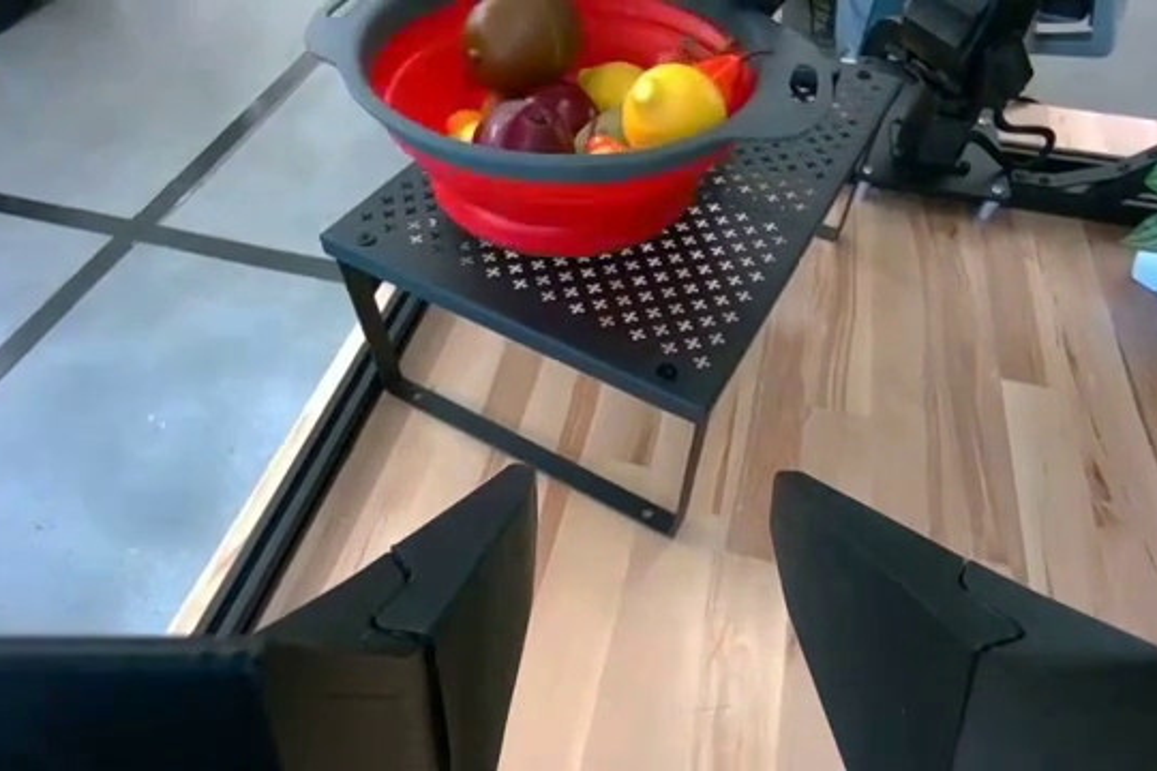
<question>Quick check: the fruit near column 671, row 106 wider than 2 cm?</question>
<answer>Yes</answer>
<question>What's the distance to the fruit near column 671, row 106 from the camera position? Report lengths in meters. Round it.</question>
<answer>0.28</answer>
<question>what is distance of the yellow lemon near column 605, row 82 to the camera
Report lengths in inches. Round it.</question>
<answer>15</answer>
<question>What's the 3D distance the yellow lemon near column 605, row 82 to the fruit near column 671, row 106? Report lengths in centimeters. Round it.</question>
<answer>10</answer>
